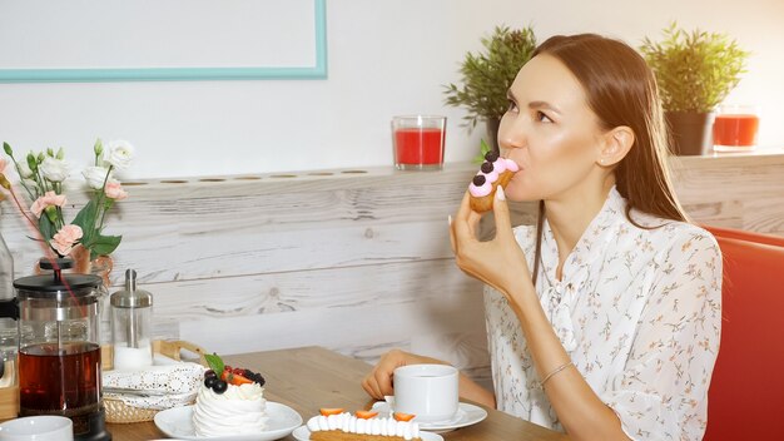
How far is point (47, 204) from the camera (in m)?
1.852
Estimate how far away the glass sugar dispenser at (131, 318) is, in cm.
190.8
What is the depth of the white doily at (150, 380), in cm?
171.5
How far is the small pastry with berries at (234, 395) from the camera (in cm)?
154.1
